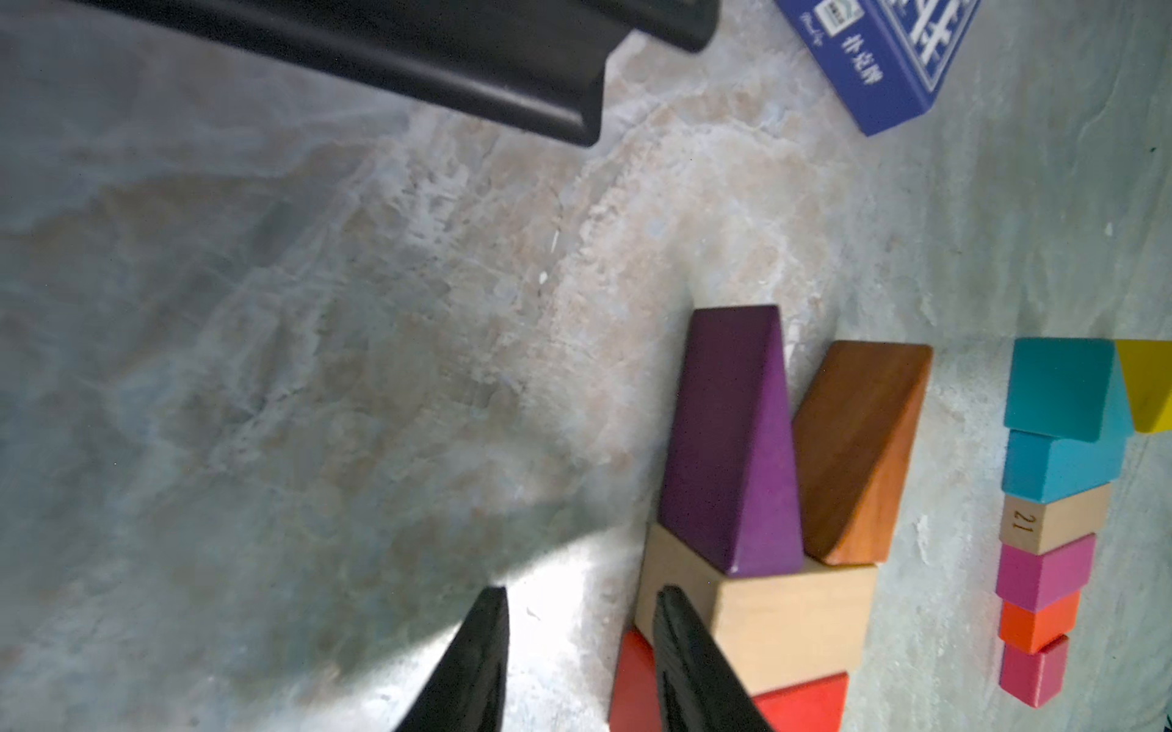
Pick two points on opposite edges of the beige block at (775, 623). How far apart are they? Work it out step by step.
Real size ~ 6.4 cm
Endpoints: (637, 597), (864, 641)
Apparent size = sqrt((864 - 637)**2 + (641 - 597)**2) = 231 px
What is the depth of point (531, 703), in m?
0.109
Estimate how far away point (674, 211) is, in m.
0.109
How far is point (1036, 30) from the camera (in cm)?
16.4
